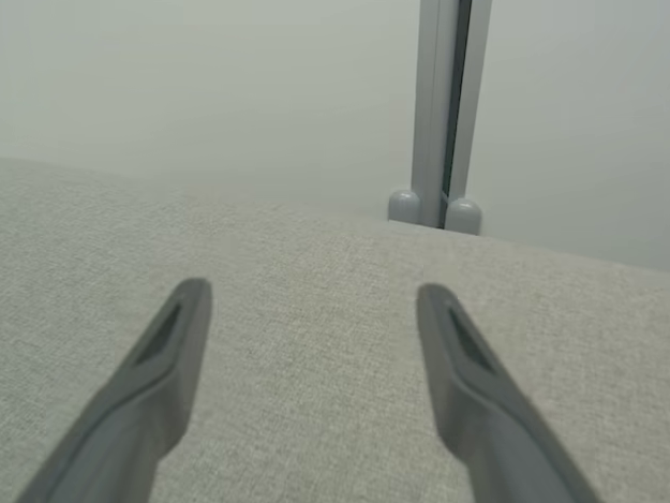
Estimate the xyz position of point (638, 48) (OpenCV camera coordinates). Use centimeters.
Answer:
(26.0, -17.4, 45.8)

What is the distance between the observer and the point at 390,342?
23.7 cm

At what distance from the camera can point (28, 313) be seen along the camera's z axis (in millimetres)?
261

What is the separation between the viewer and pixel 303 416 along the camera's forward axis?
0.201m

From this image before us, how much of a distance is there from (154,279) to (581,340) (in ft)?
0.710

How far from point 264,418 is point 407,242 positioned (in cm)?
15.8

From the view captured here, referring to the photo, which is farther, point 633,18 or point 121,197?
point 633,18

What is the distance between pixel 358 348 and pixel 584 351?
9.9cm

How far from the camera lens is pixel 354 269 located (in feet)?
0.961

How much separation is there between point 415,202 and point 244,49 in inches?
10.34

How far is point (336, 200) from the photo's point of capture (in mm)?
664

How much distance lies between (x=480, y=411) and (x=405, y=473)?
0.112 meters

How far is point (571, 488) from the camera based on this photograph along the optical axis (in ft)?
0.222

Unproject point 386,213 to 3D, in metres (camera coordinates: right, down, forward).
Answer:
(0.062, -0.046, 0.646)

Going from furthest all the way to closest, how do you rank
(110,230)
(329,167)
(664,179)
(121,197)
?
1. (329,167)
2. (664,179)
3. (121,197)
4. (110,230)

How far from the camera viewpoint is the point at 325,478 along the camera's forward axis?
0.585 ft

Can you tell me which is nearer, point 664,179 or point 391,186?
point 664,179

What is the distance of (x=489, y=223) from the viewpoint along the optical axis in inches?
23.89

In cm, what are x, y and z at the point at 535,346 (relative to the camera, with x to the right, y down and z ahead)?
(8.8, 4.2, 23.4)

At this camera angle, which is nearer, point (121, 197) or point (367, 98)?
point (121, 197)

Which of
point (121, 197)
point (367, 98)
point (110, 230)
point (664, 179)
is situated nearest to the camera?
point (110, 230)

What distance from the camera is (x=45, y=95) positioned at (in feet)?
2.531

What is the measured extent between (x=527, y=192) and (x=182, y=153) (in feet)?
1.475
